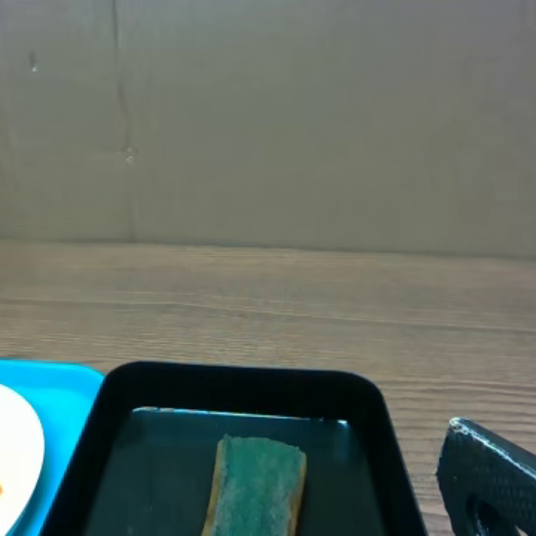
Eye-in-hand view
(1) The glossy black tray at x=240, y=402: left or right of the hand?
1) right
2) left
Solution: 1) right
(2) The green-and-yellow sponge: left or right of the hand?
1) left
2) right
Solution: 2) right
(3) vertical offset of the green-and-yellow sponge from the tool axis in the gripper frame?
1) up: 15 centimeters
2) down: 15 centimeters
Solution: 2) down: 15 centimeters
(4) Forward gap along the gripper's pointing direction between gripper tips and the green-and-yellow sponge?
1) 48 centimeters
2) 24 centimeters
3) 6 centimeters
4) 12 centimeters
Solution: 4) 12 centimeters
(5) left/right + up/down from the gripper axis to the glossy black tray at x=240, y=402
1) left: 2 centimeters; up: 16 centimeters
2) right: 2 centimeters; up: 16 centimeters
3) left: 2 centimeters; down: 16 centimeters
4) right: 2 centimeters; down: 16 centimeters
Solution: 4) right: 2 centimeters; down: 16 centimeters
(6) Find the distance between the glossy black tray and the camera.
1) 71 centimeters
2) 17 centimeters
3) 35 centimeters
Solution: 3) 35 centimeters
